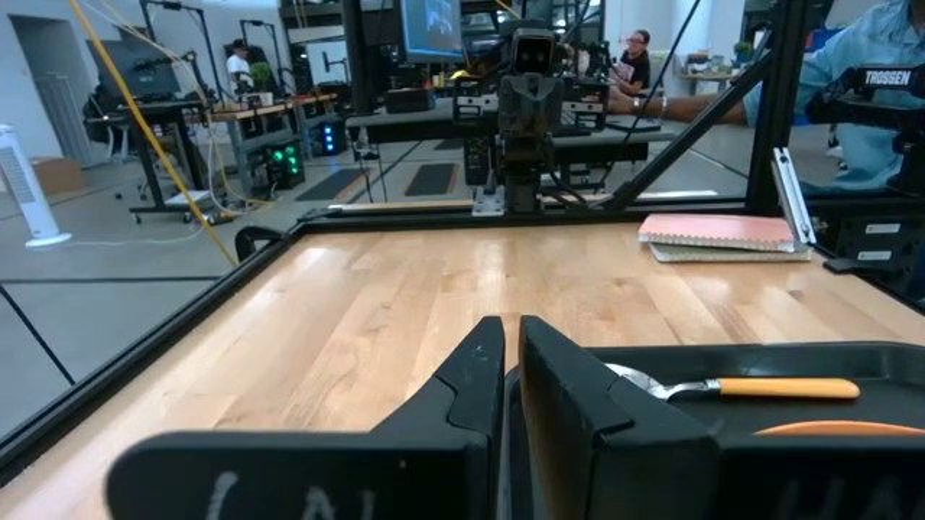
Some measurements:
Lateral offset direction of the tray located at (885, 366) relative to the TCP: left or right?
Right
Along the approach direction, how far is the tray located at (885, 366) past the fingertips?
210 millimetres
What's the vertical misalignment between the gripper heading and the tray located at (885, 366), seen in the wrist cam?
138 millimetres down
